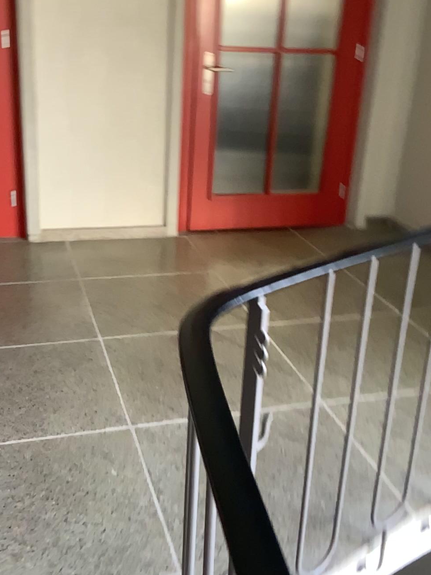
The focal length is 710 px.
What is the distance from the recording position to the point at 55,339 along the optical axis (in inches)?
117

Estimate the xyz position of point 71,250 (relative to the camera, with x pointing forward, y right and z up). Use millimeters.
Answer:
(4005, -807, 210)

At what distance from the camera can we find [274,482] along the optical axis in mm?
2212

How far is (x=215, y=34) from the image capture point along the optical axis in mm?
4042

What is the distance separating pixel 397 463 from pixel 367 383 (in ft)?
1.30

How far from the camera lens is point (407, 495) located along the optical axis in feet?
7.37

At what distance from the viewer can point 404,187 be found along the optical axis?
464 cm

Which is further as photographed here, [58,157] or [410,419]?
[58,157]

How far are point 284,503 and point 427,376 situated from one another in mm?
569

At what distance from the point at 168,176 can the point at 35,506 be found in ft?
8.33

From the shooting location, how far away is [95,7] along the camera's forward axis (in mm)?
3755

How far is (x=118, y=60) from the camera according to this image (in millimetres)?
3894

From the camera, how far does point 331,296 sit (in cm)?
243

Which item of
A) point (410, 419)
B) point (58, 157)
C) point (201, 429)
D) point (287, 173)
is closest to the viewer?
point (201, 429)

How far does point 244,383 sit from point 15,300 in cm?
217

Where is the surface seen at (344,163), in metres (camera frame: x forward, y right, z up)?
(4.58, 0.83, 0.80)

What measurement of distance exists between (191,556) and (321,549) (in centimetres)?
92

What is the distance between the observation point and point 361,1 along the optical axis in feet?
13.8

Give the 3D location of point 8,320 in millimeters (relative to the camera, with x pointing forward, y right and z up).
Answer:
(3120, -904, -142)

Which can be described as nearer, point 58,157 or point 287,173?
point 58,157

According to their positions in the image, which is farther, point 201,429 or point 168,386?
point 168,386

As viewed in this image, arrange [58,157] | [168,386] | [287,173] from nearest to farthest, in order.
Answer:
[168,386]
[58,157]
[287,173]

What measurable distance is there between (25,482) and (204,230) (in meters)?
2.56
